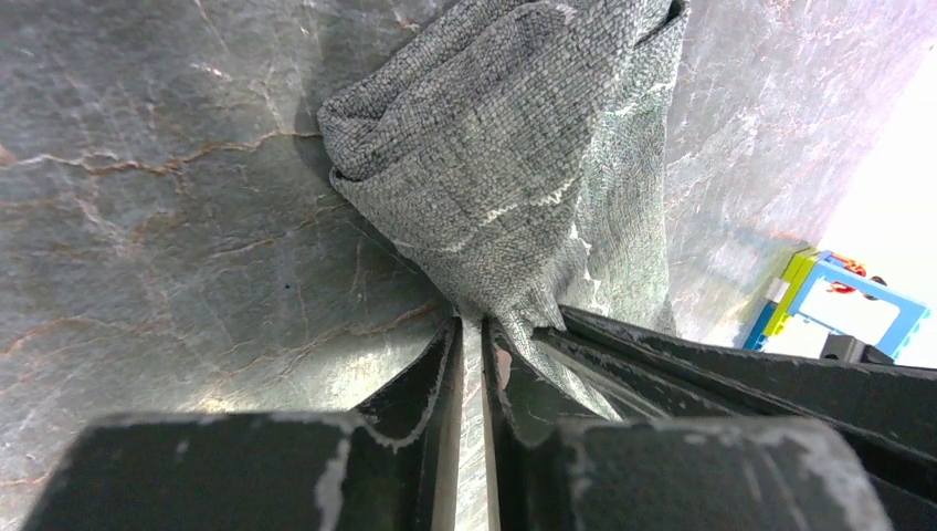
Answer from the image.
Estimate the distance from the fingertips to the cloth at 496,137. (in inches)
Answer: Straight-line range from the fingertips to the cloth at 496,137: 2.9in.
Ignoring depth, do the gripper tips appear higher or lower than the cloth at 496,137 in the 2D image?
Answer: In the 2D image, the gripper tips appear lower than the cloth at 496,137.
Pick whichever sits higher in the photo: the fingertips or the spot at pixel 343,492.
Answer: In the photo, the fingertips appear higher than the spot at pixel 343,492.
